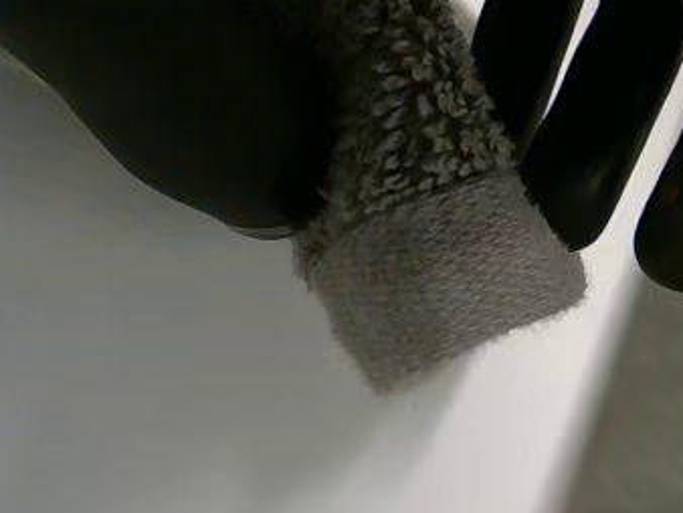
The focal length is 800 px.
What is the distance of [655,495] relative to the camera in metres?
0.98

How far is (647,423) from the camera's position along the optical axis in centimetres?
91.3

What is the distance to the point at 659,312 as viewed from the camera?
0.81m

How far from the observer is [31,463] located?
0.17m
